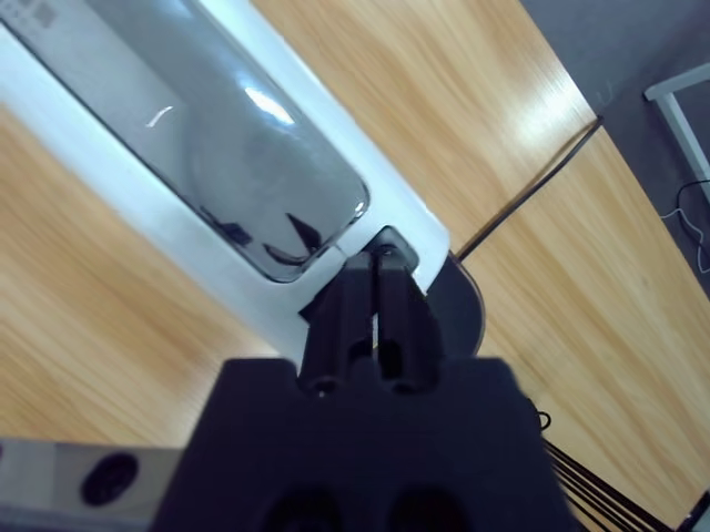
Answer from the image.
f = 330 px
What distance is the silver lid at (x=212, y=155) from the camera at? Approximately 4.5 inches.
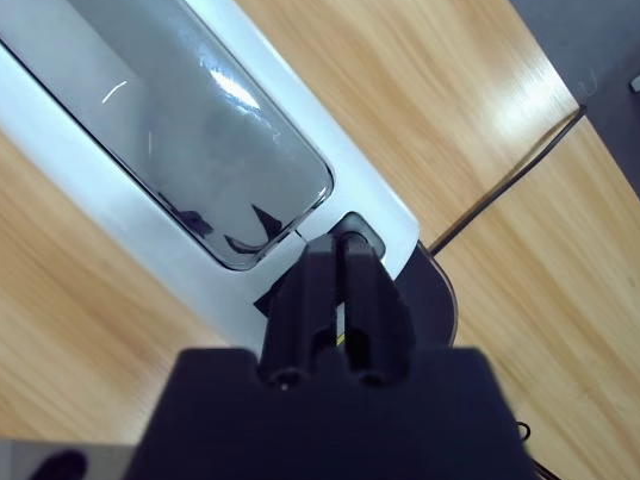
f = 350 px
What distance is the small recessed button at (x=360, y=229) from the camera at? Approximately 5.0 inches.
